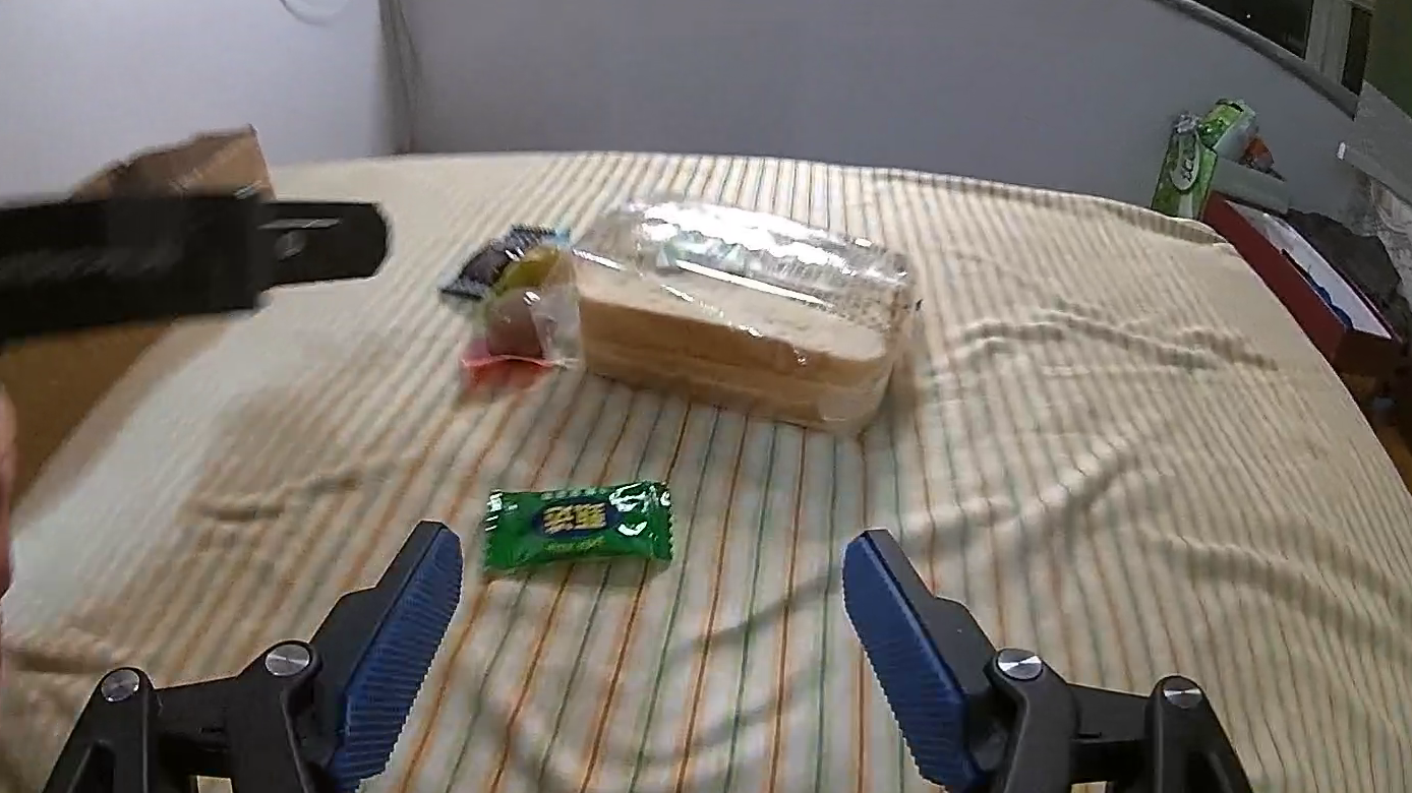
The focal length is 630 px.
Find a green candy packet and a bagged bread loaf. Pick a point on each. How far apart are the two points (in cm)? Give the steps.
Green candy packet: at (578, 530), depth ≈ 15.2 cm
Bagged bread loaf: at (746, 328), depth ≈ 17.8 cm
Offset across the image ≈ 6.9 cm
Depth offset = 17.8 − 15.2 = 2.6 cm
Straight-line distance = √(offset across the image² + depth offset²) = √(6.9² + 2.6²) = 7.4 cm
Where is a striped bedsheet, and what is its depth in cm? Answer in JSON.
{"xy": [746, 744], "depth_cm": 11.2}
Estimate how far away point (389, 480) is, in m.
0.172
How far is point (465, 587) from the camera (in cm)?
14.4
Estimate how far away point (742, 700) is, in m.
0.120
